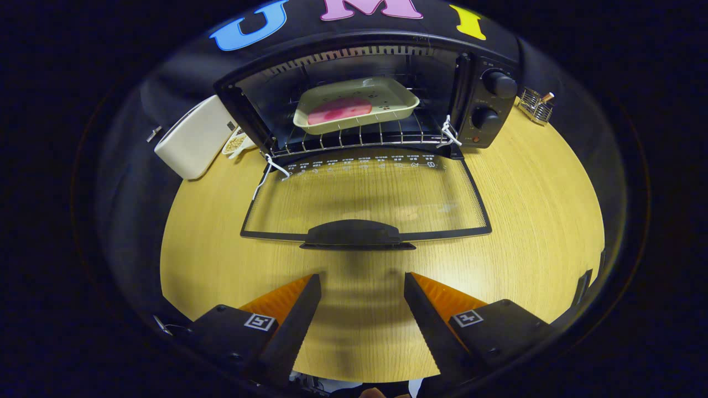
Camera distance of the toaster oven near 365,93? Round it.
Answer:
Around 22 centimetres
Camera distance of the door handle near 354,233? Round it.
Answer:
Around 16 centimetres
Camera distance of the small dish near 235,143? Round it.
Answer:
Around 33 centimetres
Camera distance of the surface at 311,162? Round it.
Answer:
Around 26 centimetres
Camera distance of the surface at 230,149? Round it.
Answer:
Around 32 centimetres
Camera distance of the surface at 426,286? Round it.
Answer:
Around 12 centimetres
